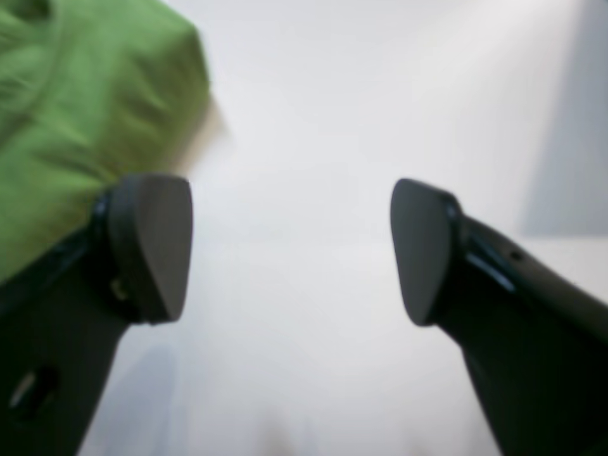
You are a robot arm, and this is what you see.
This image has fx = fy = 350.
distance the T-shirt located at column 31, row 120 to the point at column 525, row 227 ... 35.1 cm
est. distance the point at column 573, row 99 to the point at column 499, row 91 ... 9.3 cm
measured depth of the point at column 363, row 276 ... 24.5 cm
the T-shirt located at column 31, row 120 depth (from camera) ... 16.6 cm
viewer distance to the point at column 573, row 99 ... 36.1 cm
